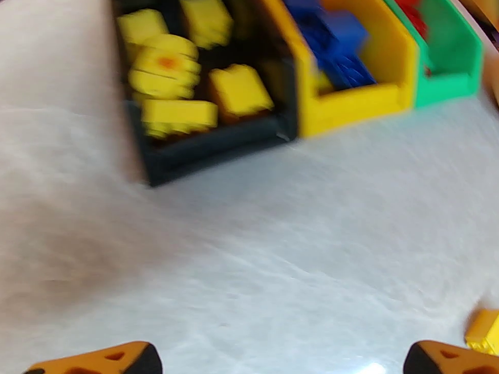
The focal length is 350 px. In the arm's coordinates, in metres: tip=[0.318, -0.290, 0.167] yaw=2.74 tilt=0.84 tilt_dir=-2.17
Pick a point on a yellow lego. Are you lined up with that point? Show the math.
Yellow lego: at (488, 333)
Spot straight below the gripper: (212, 321)
Offset right in the picture ~ 0.242 m
Offset up in the picture ~ -0.035 m
Picture right, in the arm's axes = (cos(yaw), sin(yaw)) = (cos(2.74), sin(2.74)) = (-0.920, 0.391)
Picture up, in the arm's axes = (-sin(yaw), cos(yaw)) = (-0.391, -0.920)
Move = offset right * picture right + offset up * picture up = 0.242 * (-0.920, 0.391) + (-0.035) * (-0.391, -0.920) = (-0.209, 0.127) m
New position = tip + move = (0.318, -0.290) + (-0.209, 0.127) = (0.109, -0.163) m
Distance to move = sqrt((-0.209)**2 + 0.127**2) = 0.245 m
Lined up (within 0.02 m)? 0.245 >= 0.02, so no
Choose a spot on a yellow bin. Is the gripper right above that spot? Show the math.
Yellow bin: at (390, 53)
Spot straight below the gripper: (212, 321)
Offset right in the picture ~ 0.144 m
Offset up in the picture ~ 0.222 m
Picture right, in the arm's axes = (cos(yaw), sin(yaw)) = (cos(2.74), sin(2.74)) = (-0.920, 0.391)
Picture up, in the arm's axes = (-sin(yaw), cos(yaw)) = (-0.391, -0.920)
Move = offset right * picture right + offset up * picture up = 0.144 * (-0.920, 0.391) + 0.222 * (-0.391, -0.920) = (-0.219, -0.148) m
New position = tip + move = (0.318, -0.290) + (-0.219, -0.148) = (0.099, -0.438) m
Distance to move = sqrt((-0.219)**2 + (-0.148)**2) = 0.264 m
Lined up (within 0.02 m)? 0.264 >= 0.02, so no
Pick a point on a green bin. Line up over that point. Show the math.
Green bin: at (452, 47)
Spot straight below the gripper: (212, 321)
Offset right in the picture ~ 0.253 m
Offset up in the picture ~ 0.277 m
Picture right, in the arm's axes = (cos(yaw), sin(yaw)) = (cos(2.74), sin(2.74)) = (-0.920, 0.391)
Picture up, in the arm's axes = (-sin(yaw), cos(yaw)) = (-0.391, -0.920)
Move = offset right * picture right + offset up * picture up = 0.253 * (-0.920, 0.391) + 0.277 * (-0.391, -0.920) = (-0.341, -0.156) m
New position = tip + move = (0.318, -0.290) + (-0.341, -0.156) = (-0.023, -0.446) m
Distance to move = sqrt((-0.341)**2 + (-0.156)**2) = 0.375 m
Already lined up (within 0.02 m)? 0.375 >= 0.02, so no
